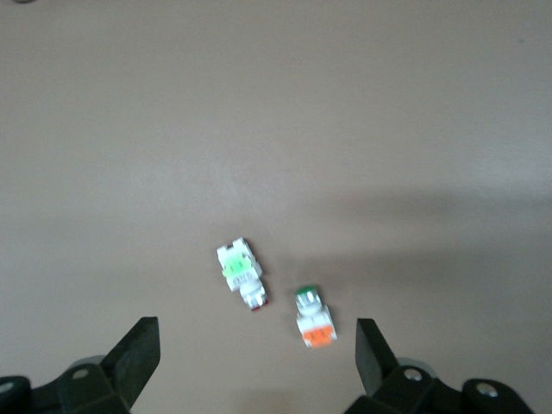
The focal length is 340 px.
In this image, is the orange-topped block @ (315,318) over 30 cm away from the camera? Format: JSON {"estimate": true}
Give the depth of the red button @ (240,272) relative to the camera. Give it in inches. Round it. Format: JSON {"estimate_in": 15}
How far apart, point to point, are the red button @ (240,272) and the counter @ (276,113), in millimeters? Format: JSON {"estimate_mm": 194}
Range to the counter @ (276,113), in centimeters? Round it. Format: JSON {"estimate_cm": 40}
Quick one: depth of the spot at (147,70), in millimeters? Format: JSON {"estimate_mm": 416}
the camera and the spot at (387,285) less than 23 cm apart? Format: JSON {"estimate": false}
